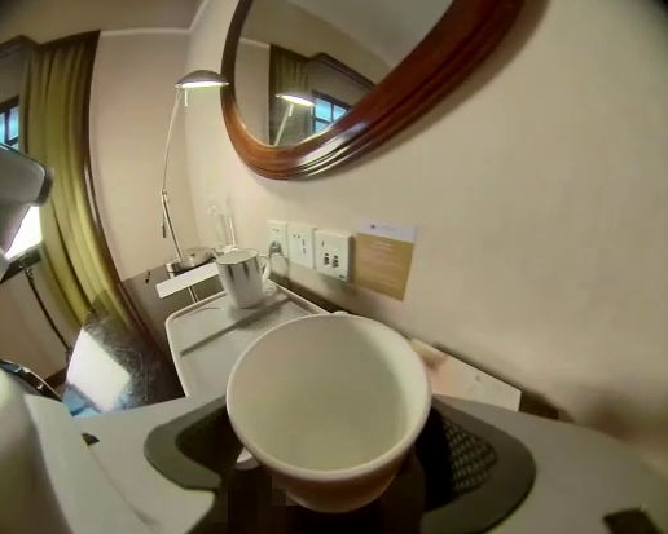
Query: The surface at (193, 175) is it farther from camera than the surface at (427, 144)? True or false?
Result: True
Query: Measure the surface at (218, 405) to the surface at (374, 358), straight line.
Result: 83 mm
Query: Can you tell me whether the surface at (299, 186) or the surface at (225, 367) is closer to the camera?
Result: The surface at (225, 367)
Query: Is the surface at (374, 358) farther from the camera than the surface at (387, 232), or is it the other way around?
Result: The surface at (387, 232)
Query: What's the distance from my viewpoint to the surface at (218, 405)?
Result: 64 mm
